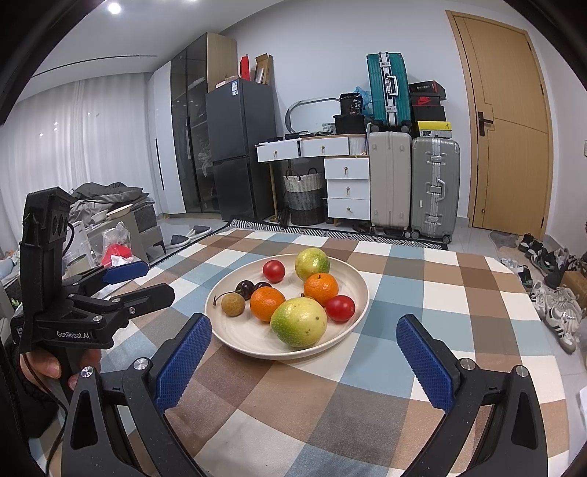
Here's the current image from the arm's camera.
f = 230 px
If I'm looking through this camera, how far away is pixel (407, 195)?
About 171.3cm
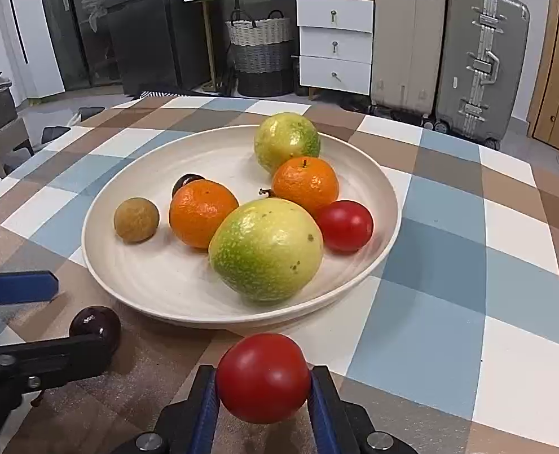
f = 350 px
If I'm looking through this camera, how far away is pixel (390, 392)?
About 16.3cm
